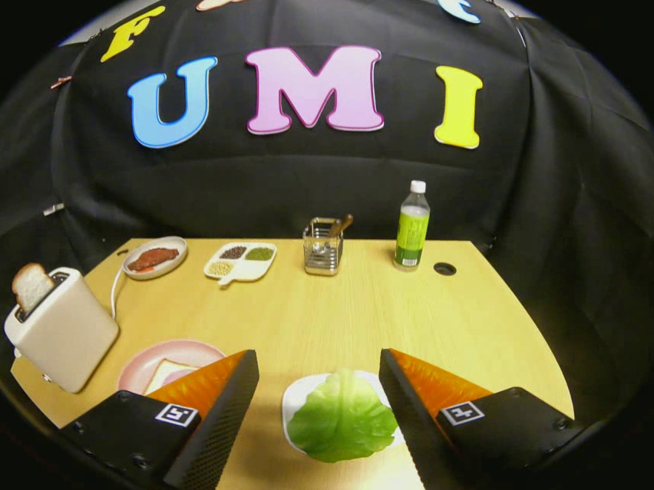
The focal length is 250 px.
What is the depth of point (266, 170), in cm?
64.8
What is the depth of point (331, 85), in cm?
51.1
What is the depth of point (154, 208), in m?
0.71
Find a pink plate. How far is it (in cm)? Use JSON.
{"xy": [192, 353], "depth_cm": 31.3}
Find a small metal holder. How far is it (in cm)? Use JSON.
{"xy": [322, 248], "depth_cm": 51.6}
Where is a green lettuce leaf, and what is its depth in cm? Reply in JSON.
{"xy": [342, 425], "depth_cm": 22.5}
